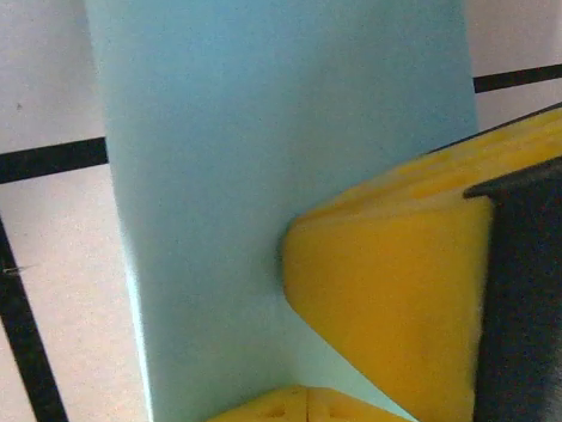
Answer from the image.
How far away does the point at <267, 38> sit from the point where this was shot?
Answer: 87 millimeters
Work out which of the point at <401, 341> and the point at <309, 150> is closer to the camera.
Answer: The point at <401, 341>
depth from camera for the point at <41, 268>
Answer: 68 millimeters
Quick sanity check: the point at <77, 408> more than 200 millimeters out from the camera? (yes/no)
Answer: No
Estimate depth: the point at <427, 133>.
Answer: 111 millimeters
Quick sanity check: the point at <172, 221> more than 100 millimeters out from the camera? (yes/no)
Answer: No
